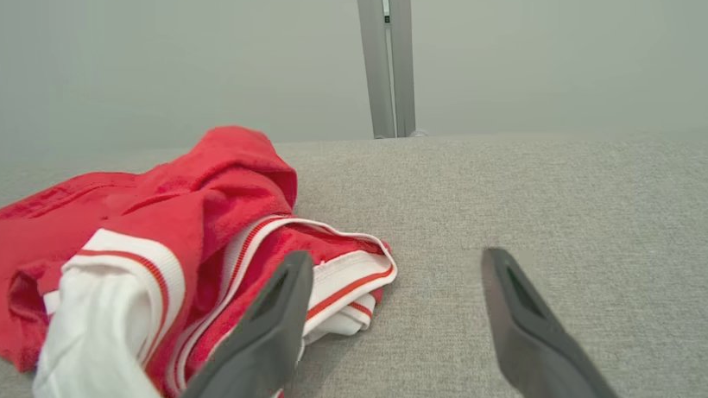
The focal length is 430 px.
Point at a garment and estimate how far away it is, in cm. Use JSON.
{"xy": [157, 247], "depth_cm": 15.5}
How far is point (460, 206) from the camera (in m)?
0.296
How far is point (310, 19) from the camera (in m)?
0.635
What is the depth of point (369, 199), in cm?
31.2
